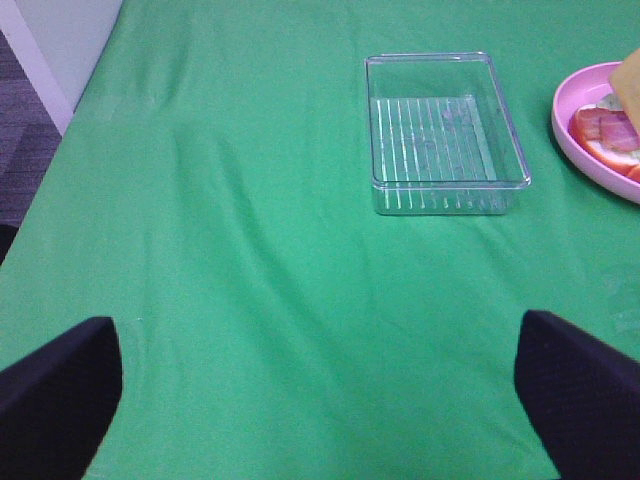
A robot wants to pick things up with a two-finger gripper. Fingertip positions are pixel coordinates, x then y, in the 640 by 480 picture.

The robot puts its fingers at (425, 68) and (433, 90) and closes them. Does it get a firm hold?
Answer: Yes

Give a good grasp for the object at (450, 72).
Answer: [[467, 126], [517, 112]]

